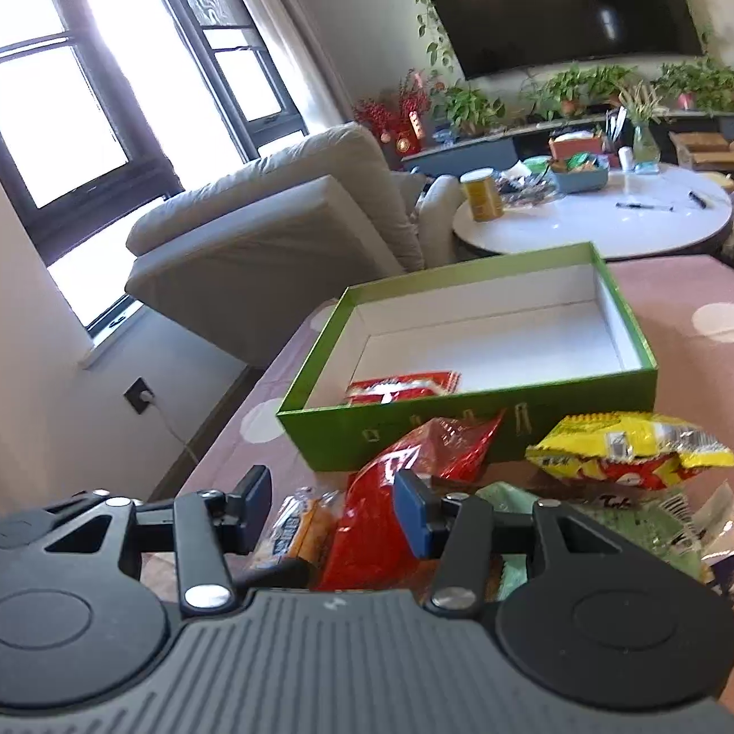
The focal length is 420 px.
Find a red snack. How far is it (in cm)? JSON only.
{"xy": [394, 388], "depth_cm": 34.9}
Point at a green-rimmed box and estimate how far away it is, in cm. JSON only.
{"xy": [541, 335], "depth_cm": 36.3}
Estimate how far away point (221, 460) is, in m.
0.418
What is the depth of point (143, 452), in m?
1.133
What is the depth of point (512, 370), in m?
0.345
